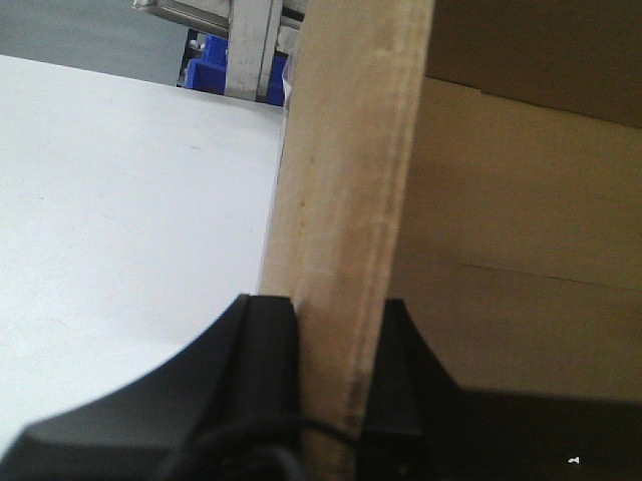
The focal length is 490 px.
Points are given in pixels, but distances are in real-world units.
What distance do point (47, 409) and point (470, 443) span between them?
0.52 meters

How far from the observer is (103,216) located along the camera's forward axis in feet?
1.93

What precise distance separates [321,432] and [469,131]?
1.102 feet

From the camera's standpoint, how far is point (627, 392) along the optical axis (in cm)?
38.8

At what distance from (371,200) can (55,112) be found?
27.41 inches

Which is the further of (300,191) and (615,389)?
(615,389)

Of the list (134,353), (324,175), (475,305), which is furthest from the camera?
(134,353)

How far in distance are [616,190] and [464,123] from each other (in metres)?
0.14

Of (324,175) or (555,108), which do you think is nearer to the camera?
(324,175)

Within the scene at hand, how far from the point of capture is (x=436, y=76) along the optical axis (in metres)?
0.36

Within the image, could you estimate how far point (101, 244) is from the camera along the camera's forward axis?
22.17 inches

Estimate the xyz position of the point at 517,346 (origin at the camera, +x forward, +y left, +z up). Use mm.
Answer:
(371, -153, -95)

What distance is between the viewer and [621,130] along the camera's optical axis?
41.0cm

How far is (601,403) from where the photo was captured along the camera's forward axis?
0.38 metres

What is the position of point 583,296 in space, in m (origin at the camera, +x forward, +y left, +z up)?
(0.389, -0.211, -0.060)

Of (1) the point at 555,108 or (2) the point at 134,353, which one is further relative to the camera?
(2) the point at 134,353

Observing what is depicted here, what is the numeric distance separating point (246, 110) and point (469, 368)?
53.2cm

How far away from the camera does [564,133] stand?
15.46 inches

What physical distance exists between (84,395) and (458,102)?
428 mm

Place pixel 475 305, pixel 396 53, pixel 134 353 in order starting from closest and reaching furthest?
pixel 396 53
pixel 475 305
pixel 134 353

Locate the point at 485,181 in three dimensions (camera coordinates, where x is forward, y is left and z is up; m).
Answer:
(0.375, -0.131, 0.028)

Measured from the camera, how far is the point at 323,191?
11.0cm

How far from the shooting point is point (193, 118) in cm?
72.3
